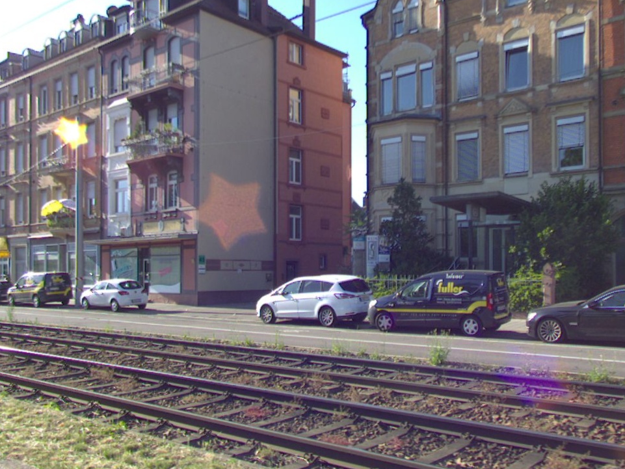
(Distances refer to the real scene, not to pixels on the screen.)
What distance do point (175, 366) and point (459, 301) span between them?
9.87m

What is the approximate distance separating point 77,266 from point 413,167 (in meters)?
23.5

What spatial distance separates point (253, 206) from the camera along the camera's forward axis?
1427 inches

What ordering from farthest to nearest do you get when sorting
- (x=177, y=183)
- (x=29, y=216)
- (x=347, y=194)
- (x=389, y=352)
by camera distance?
(x=347, y=194) > (x=29, y=216) > (x=177, y=183) > (x=389, y=352)

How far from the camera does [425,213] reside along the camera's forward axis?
30.7 metres

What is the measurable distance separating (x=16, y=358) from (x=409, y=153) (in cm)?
2217

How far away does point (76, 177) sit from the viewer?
34.1 meters

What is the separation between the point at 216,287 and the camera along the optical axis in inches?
1333

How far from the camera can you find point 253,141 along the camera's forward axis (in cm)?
3641

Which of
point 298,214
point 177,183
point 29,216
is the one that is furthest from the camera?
point 29,216

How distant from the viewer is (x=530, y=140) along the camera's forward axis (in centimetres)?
2824

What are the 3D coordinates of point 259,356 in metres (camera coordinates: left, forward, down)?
(1.00, 12.11, 2.23)

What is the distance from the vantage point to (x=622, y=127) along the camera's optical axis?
85.1 ft

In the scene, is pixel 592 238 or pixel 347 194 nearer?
pixel 592 238

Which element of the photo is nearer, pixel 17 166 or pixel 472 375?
pixel 472 375

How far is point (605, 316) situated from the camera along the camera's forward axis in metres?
15.7

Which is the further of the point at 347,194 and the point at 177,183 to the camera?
the point at 347,194

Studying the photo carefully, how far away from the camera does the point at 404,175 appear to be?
30.6 m

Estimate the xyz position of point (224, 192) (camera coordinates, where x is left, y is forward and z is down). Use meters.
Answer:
(4.70, 34.61, -2.18)

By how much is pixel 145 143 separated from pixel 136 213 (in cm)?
441

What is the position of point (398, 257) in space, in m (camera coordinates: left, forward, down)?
(-3.79, 28.63, 1.01)

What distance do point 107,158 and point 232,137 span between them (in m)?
8.59

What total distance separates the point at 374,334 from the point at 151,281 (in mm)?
18749
